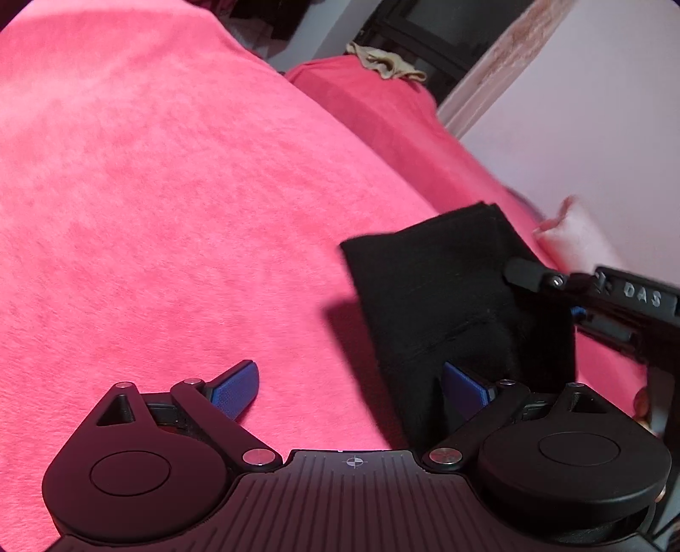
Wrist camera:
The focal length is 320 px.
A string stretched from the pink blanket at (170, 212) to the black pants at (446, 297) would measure 17.4 centimetres.
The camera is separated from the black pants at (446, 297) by 16.6 centimetres.
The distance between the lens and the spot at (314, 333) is 18.2 centimetres.
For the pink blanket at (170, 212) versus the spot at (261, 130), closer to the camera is the pink blanket at (170, 212).
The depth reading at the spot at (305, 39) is 138.0 centimetres.
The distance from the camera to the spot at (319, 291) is 20.3 centimetres.
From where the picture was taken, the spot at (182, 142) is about 21.6 centimetres away.
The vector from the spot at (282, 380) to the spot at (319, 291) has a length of 6.8 centimetres.
